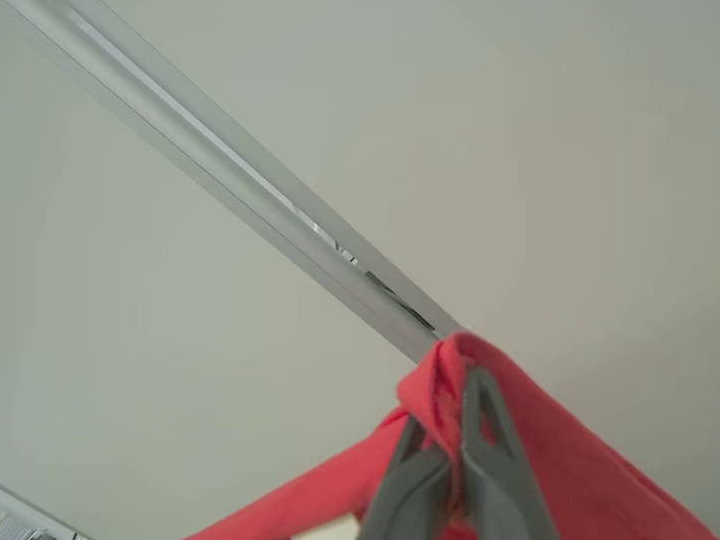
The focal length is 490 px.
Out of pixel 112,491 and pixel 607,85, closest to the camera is pixel 607,85.
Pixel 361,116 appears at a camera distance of 456 millimeters.
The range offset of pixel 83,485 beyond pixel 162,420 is 215 millimeters.
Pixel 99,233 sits 630 millimeters from the camera.
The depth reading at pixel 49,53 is 518 millimeters.
